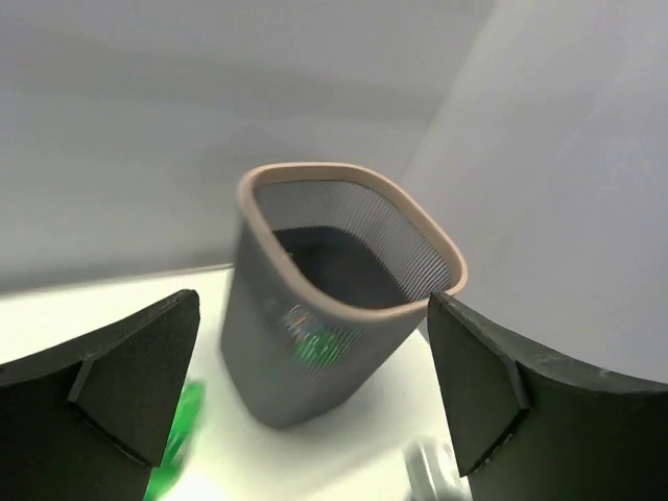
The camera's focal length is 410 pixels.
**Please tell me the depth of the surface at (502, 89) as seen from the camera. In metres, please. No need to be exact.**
0.69

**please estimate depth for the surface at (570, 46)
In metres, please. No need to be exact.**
0.60

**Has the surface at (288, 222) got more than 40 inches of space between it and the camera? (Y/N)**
N.

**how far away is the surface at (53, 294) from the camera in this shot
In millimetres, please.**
606

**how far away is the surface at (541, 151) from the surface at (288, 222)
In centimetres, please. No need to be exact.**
42

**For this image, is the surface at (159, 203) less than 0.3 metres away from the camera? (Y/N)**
N.

